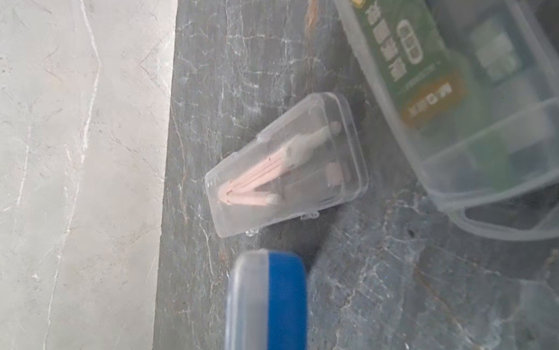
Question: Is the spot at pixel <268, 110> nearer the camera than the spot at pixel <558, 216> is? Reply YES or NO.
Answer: NO

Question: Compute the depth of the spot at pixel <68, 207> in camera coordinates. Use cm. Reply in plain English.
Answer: Looks like 39.7 centimeters.

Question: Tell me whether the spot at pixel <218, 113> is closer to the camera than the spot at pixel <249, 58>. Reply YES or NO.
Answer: NO

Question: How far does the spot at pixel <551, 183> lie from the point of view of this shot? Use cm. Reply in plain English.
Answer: 10.2 centimeters.

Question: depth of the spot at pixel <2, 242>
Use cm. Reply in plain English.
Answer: 38.2 centimeters or so.

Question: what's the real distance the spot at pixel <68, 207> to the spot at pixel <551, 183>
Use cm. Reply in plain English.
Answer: roughly 43.0 centimeters

